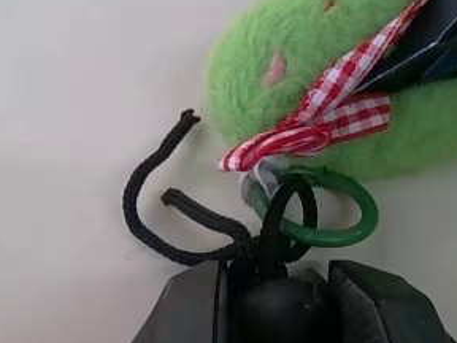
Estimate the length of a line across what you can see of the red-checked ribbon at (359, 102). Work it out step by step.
Actual span ≈ 1.5 cm
Edges: (330, 67), (382, 129)
Span in pixels = √((382 − 330)² + (129 − 67)²) = 81 px
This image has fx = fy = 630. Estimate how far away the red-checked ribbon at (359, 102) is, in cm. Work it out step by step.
Depth = focal length × actual span / span in pixels = 630 × 1.5 / 81 = 11.7 cm
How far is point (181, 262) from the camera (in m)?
0.10
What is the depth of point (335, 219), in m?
0.12
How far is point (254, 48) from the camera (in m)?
0.11
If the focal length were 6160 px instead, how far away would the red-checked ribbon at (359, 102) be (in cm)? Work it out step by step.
Depth = focal length × actual span / span in pixels = 6160 × 1.5 / 81 = 114.1 cm
